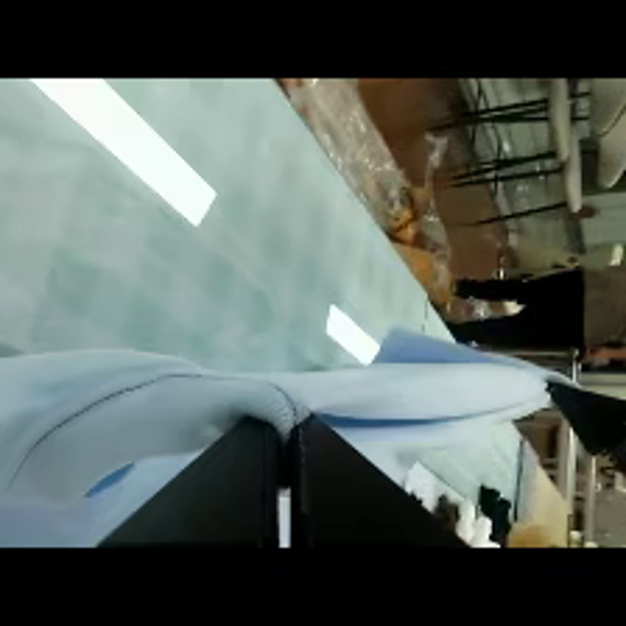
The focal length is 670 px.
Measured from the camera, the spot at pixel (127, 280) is 20.1 in away.
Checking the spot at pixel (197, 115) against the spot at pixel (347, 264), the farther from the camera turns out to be the spot at pixel (347, 264).
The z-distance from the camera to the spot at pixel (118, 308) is 19.8 in.
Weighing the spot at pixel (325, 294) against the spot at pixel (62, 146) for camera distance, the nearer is the spot at pixel (62, 146).
